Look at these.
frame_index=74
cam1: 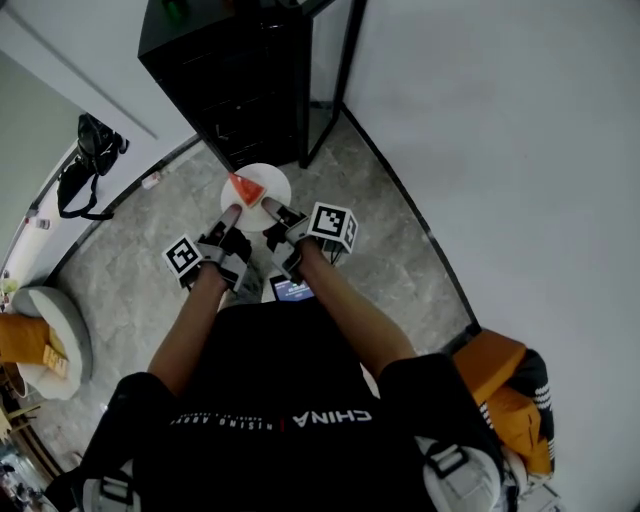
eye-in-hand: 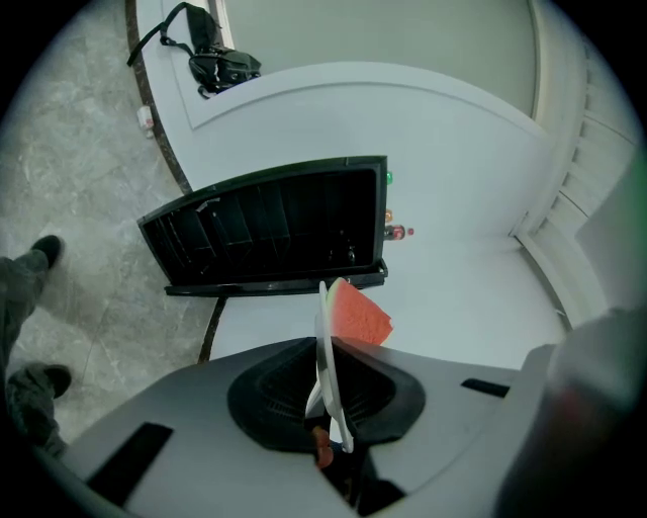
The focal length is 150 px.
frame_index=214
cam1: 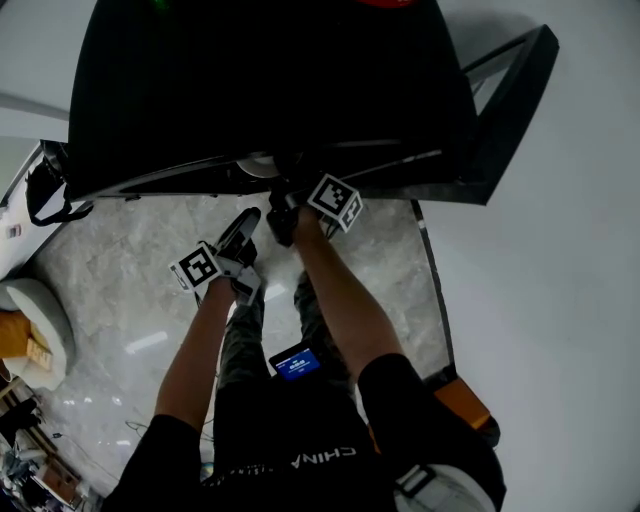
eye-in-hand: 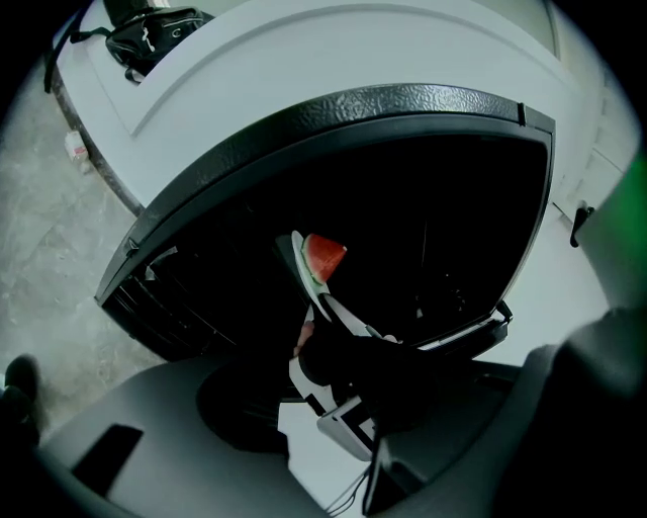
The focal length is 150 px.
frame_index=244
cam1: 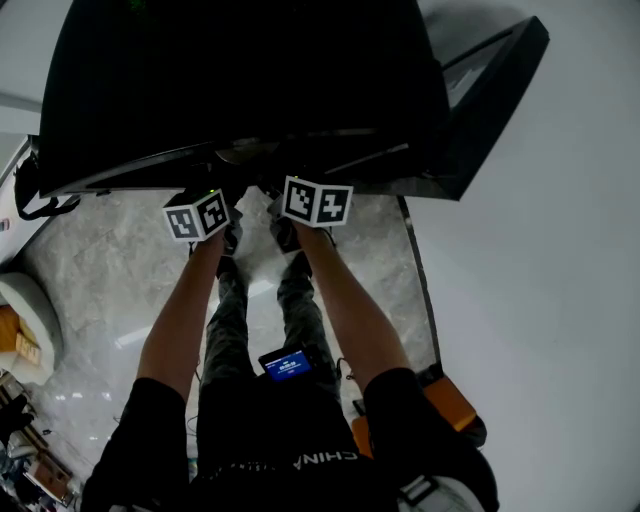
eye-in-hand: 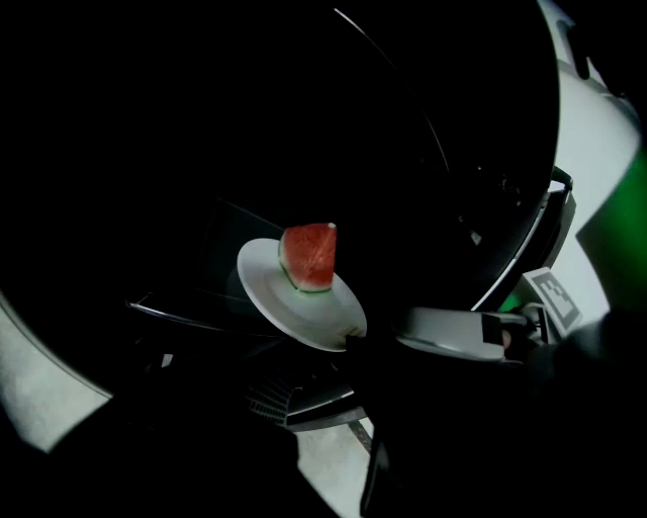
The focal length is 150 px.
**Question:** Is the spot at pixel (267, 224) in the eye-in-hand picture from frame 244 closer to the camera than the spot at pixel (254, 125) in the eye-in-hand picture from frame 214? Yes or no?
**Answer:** No.

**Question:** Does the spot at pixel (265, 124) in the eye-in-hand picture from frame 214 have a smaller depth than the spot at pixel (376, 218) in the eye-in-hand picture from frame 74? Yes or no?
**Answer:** Yes.

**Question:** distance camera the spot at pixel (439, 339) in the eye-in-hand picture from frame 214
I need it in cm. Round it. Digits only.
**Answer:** 24

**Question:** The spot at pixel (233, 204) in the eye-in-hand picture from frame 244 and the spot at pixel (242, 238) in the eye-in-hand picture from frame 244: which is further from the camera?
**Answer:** spot at pixel (242, 238) in the eye-in-hand picture from frame 244

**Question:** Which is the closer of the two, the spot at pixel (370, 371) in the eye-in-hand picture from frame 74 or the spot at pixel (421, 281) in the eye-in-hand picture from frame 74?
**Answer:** spot at pixel (370, 371) in the eye-in-hand picture from frame 74

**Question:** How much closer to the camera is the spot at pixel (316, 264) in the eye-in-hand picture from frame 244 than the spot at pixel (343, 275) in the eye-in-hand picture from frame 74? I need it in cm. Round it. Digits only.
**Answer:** 39

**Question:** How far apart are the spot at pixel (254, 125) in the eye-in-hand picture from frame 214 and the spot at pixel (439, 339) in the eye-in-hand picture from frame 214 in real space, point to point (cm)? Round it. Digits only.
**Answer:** 40

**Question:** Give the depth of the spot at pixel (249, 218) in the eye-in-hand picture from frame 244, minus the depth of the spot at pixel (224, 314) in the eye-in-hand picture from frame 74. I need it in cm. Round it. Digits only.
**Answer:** -64

